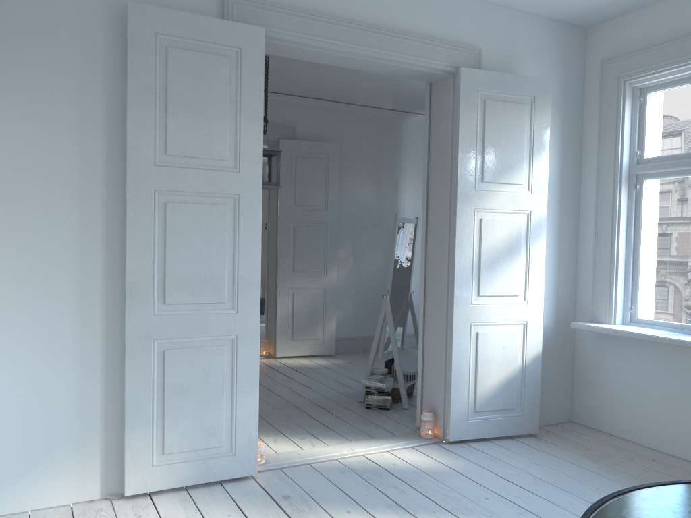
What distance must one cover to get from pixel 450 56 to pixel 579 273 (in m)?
1.80

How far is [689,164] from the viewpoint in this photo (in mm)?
3597

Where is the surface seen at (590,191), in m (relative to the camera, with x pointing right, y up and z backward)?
(1.72, 0.55, -4.20)

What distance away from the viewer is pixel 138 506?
280cm

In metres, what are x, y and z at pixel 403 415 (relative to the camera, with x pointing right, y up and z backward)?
(0.43, -1.07, -4.39)

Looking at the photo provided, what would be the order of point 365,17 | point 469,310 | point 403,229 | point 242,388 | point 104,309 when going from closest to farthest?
point 104,309
point 242,388
point 365,17
point 469,310
point 403,229

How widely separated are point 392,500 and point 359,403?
5.84 ft

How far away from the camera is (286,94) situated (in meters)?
6.29

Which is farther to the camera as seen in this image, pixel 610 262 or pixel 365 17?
pixel 610 262

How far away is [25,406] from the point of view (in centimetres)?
270

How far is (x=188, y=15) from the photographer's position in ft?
9.46

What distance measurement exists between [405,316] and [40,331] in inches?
118

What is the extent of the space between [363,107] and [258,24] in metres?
3.74

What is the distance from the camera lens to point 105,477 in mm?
2880

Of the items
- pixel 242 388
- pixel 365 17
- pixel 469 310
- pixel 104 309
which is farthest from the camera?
pixel 469 310

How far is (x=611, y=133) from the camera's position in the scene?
156 inches

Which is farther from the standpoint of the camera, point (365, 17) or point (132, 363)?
point (365, 17)

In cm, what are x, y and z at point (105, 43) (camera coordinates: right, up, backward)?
(-112, 106, -279)

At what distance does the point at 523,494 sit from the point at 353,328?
13.1ft

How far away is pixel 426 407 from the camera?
399 cm

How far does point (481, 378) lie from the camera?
381cm

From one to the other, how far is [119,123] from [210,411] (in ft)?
4.84

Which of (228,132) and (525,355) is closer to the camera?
(228,132)
